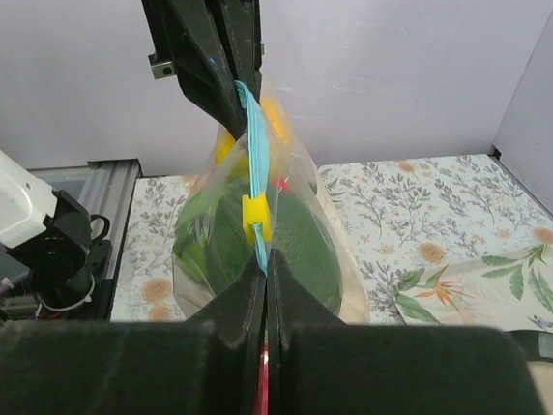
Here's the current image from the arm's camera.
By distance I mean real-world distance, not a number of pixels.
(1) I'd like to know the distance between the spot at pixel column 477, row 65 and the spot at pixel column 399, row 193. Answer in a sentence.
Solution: Going straight from the spot at pixel column 477, row 65 to the spot at pixel column 399, row 193 covers 27.8 centimeters.
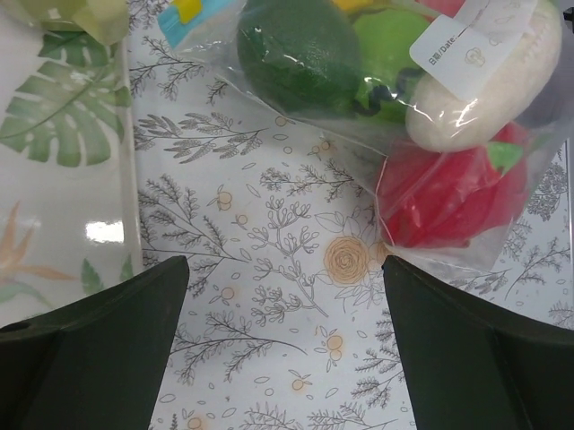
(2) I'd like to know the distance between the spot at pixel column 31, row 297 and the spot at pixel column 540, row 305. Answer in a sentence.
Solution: Going straight from the spot at pixel column 31, row 297 to the spot at pixel column 540, row 305 covers 42.1 centimeters.
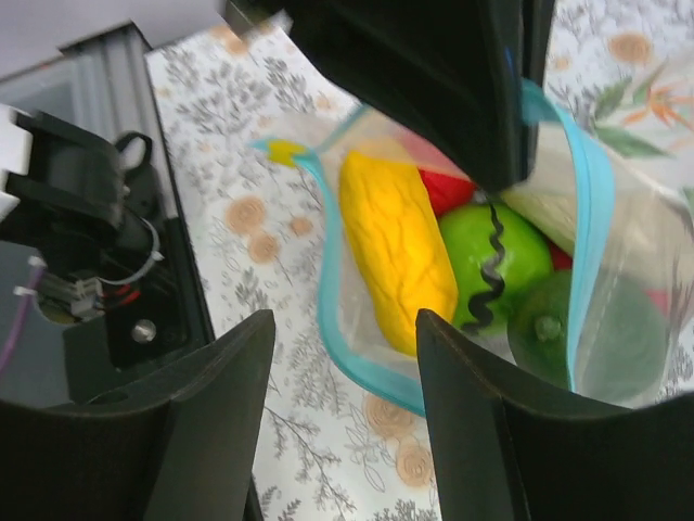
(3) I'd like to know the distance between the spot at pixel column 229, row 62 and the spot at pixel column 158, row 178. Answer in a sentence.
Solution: Going straight from the spot at pixel column 229, row 62 to the spot at pixel column 158, row 178 covers 15.7 centimeters.
